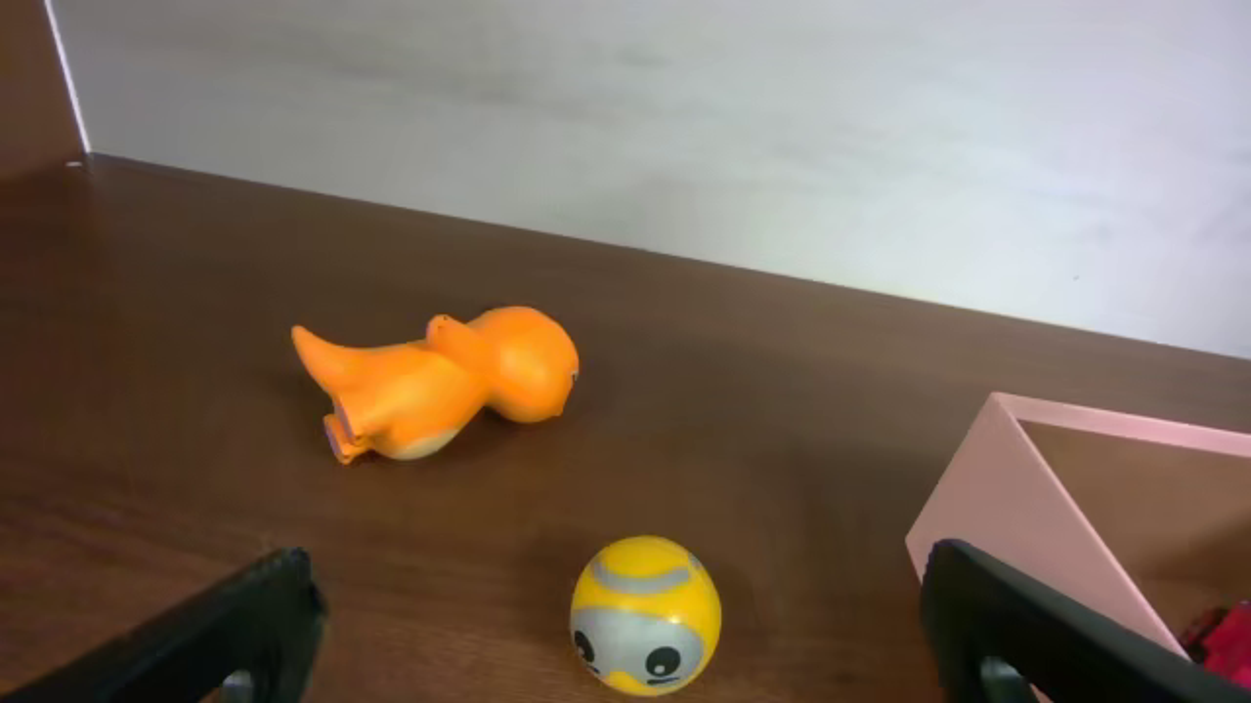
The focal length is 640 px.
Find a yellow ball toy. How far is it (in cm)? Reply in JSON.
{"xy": [646, 614], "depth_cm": 22.5}
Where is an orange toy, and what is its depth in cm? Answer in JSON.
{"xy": [411, 389], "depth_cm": 30.6}
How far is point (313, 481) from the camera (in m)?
0.32
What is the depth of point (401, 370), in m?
0.31
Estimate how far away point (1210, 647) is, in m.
0.30
